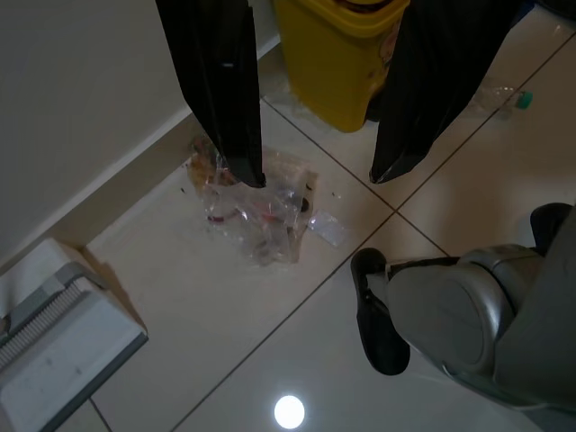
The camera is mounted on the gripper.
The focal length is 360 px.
(1) What's the depth to the surface at x=445, y=317? (in cm) No need to be exact.
Solution: It's roughly 25cm from the lens.
(2) nearer the camera? the surface at x=31, y=403 or the surface at x=516, y=81
Solution: Going with the surface at x=31, y=403.
(3) the depth at the surface at x=273, y=121? (in cm) No need to be exact.
Solution: 72cm from the camera.
(4) Camera distance of the surface at x=207, y=167? (in cm) No need to be exact.
Solution: Roughly 66cm.
(5) Distance, the surface at x=445, y=317 to the surface at x=273, y=121? (in cm) No need to be exact.
Solution: Around 56cm, point to point.
(6) Need depth of the surface at x=163, y=140 from the camera. (in cm) No need to be exact.
Solution: It's roughly 63cm from the lens.
